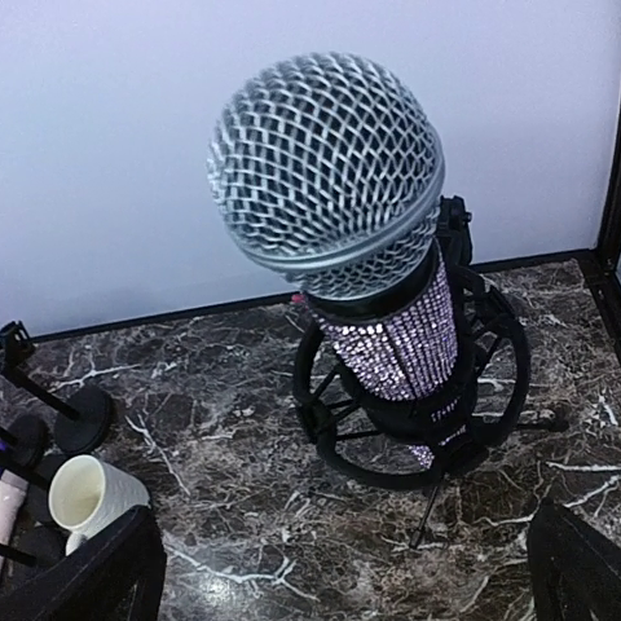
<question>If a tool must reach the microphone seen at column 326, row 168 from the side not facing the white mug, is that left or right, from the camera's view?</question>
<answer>Right</answer>
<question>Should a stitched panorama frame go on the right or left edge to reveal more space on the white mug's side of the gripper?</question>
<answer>Left</answer>
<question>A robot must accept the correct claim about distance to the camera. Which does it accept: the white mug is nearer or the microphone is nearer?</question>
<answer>The microphone is nearer</answer>
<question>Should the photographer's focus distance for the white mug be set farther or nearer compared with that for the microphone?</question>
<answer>Farther</answer>
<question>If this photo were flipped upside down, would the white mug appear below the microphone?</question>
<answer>No</answer>
